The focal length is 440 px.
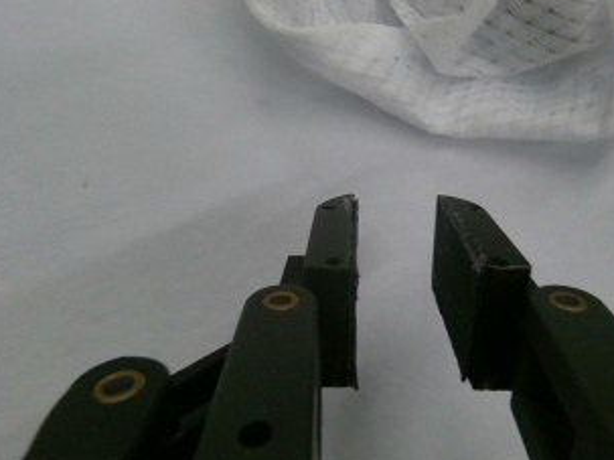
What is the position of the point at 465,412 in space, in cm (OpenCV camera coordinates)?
(4.5, 5.2, 12.2)

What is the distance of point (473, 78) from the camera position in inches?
6.00

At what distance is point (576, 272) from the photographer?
14.5 centimetres

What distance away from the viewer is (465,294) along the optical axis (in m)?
0.079

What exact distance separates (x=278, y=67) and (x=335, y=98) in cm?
2.1

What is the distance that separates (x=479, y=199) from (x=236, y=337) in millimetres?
111

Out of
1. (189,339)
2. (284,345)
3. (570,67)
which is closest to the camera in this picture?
(284,345)

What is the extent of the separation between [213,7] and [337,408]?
134 mm

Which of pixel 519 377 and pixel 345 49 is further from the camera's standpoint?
pixel 345 49

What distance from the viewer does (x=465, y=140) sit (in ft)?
0.508

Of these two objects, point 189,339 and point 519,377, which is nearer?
point 519,377

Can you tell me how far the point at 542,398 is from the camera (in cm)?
6.5

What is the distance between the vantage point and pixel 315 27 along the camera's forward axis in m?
0.129

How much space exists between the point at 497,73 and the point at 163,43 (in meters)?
0.114

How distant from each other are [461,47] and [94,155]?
0.119 m

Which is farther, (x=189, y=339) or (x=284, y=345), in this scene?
(x=189, y=339)

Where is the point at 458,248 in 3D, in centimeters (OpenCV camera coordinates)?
(3.0, 0.4, 8.4)

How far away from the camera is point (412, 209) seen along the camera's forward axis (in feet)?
0.462

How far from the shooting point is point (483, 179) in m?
0.150

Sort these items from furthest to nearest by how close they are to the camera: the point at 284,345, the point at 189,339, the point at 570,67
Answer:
1. the point at 570,67
2. the point at 189,339
3. the point at 284,345

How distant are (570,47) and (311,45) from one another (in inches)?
3.44

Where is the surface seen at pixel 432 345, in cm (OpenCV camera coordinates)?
(3.7, 3.4, 12.7)

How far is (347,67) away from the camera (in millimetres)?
132
